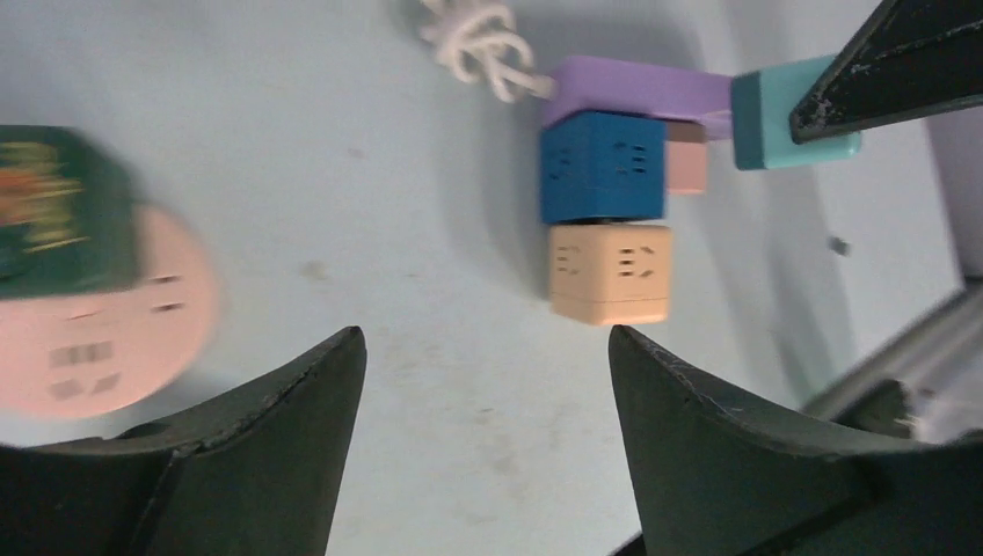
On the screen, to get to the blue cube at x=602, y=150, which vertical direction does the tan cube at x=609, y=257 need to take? up
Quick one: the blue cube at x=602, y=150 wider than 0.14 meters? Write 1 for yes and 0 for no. 0
